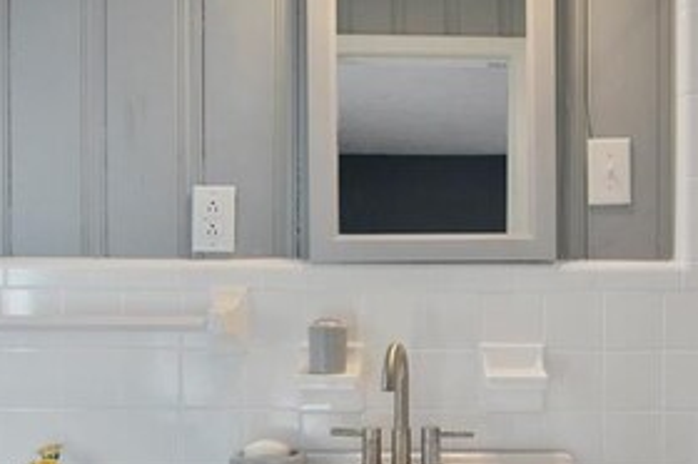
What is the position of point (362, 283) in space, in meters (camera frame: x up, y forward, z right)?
(-0.09, 1.64, 0.03)

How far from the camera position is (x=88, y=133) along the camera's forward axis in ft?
5.69

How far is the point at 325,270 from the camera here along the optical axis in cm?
165

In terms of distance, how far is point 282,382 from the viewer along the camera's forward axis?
164 centimetres

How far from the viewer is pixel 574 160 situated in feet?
5.39

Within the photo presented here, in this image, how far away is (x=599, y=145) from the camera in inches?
64.3

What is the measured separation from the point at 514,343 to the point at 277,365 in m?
0.43

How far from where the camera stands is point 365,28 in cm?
168

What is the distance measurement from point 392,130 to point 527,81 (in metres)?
0.25

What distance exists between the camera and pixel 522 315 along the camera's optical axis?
161 cm

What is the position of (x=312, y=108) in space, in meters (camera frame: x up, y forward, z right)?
(0.21, 1.66, -0.06)

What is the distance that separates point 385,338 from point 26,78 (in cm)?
80

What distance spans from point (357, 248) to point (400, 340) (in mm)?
182

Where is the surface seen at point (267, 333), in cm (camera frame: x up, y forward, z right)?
(-18, 165, -14)

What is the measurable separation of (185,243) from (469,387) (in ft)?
1.90

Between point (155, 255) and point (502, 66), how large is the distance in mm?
711

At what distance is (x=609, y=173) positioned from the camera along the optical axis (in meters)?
1.62

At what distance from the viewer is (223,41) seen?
1731mm
